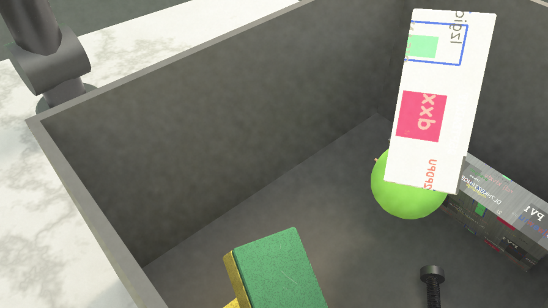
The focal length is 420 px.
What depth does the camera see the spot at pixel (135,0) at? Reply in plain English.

It's roughly 96.2 inches from the lens.

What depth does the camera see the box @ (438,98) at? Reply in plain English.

It's roughly 8.6 inches from the lens.

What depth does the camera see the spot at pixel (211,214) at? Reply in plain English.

It's roughly 18.0 inches from the lens.

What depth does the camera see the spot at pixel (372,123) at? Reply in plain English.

It's roughly 22.6 inches from the lens.

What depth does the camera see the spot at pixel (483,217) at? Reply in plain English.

It's roughly 15.9 inches from the lens.

